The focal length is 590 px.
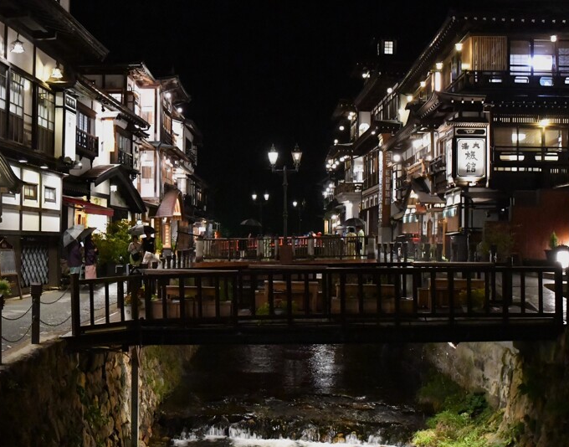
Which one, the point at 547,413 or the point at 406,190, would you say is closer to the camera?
the point at 547,413

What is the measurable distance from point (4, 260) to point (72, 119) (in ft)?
25.4

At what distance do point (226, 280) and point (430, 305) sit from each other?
15.0ft

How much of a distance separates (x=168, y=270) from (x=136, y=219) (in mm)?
26024

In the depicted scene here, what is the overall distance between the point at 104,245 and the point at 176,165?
1146 inches

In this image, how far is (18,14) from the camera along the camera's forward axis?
19817 mm

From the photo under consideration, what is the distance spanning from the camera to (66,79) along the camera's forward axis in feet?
78.7

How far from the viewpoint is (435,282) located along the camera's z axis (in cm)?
1312

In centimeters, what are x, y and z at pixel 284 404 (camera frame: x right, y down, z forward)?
(-3, 564, 1826)

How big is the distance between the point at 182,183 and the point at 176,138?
16.2ft

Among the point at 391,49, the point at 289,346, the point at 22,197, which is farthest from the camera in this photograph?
the point at 391,49

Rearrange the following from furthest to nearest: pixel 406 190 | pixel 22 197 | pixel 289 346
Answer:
pixel 406 190 → pixel 289 346 → pixel 22 197

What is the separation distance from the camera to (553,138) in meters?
33.4

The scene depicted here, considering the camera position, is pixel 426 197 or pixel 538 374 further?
pixel 426 197

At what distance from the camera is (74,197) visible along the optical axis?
27.3 metres

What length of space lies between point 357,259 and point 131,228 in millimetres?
9956

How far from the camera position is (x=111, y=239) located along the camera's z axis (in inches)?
1015

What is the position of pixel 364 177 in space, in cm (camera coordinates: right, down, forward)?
(788, -455, 5971)

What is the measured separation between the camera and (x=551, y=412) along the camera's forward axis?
1216 cm

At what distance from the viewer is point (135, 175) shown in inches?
1402

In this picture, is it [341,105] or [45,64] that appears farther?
[341,105]

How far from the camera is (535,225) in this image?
31.3m

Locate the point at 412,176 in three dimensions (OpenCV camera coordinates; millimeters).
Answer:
(9035, -3374, 43046)
